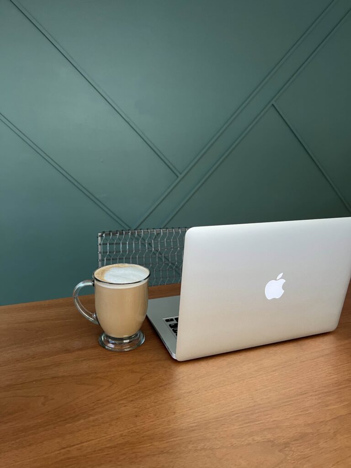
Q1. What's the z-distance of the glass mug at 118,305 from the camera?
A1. roughly 78.2 cm

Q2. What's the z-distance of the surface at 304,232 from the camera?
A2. roughly 77.9 cm

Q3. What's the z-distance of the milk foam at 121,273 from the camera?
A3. roughly 82.0 cm

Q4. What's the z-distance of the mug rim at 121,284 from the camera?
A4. roughly 77.6 cm

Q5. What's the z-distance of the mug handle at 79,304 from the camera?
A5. roughly 83.4 cm

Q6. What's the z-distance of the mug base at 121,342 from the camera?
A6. roughly 82.2 cm

